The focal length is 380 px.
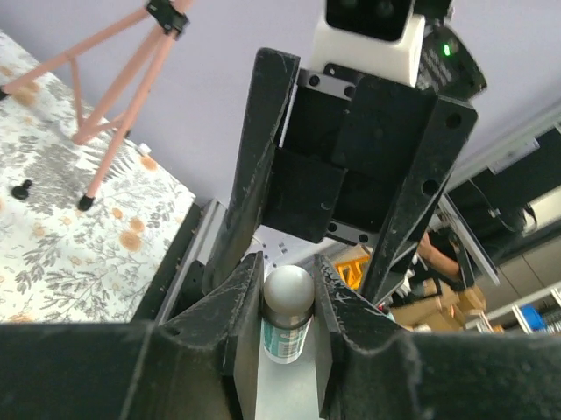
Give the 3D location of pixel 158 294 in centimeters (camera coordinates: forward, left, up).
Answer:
(63.1, 20.3, -14.1)

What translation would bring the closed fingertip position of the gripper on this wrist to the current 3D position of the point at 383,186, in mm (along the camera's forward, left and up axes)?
(54, -53, 33)

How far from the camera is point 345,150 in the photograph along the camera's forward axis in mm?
200

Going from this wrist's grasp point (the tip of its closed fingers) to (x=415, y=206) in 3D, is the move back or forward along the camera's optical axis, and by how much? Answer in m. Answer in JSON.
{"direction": "forward", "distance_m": 0.022}

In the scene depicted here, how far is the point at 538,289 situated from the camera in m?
3.828

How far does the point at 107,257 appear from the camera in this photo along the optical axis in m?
0.595

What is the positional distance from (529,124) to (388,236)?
744 millimetres

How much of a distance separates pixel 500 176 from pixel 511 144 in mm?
160

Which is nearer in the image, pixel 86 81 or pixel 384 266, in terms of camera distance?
pixel 384 266

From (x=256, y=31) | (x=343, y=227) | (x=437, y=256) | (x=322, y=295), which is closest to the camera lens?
(x=322, y=295)

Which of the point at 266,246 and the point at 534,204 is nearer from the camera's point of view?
the point at 266,246

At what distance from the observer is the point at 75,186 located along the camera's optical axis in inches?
24.65

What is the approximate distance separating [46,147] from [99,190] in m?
0.104

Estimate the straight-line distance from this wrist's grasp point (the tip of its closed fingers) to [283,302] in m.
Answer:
0.031

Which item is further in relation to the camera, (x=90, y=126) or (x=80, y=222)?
(x=90, y=126)

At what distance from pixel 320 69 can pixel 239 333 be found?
169 millimetres

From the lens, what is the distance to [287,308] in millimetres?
119

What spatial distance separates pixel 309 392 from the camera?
0.768 m

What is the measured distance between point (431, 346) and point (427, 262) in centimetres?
163.5

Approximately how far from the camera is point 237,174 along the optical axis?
0.181 meters

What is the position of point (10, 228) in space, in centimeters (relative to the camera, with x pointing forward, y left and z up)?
(50.6, 35.8, -2.5)

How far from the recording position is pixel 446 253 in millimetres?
1566

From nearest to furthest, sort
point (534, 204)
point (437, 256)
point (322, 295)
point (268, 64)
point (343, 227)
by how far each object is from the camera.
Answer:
point (322, 295)
point (268, 64)
point (343, 227)
point (534, 204)
point (437, 256)

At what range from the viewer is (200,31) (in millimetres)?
714

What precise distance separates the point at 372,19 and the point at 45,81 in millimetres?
726

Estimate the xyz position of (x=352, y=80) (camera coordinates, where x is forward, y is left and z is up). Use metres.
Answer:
(0.198, -0.038, 0.068)

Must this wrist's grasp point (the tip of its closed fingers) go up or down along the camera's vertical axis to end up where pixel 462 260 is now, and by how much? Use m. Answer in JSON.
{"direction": "down", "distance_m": 0.188}
